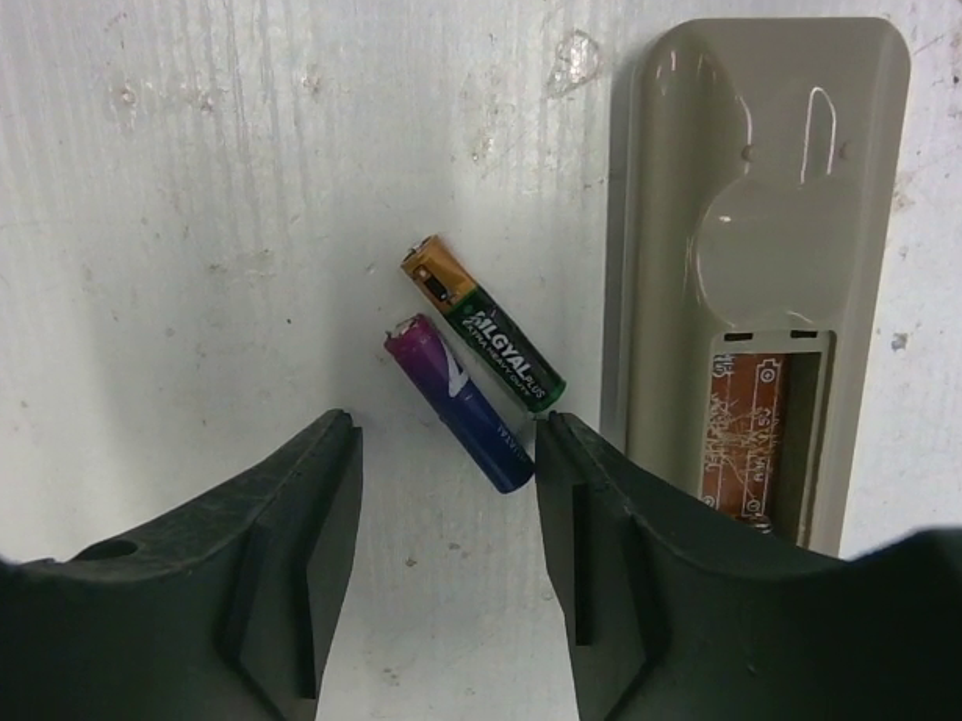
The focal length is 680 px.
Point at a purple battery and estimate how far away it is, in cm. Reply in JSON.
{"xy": [418, 346], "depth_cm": 13.8}
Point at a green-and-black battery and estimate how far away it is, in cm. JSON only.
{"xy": [468, 307], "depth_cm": 13.6}
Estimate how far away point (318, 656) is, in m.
0.103
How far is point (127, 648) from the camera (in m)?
0.050
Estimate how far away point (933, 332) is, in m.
0.151
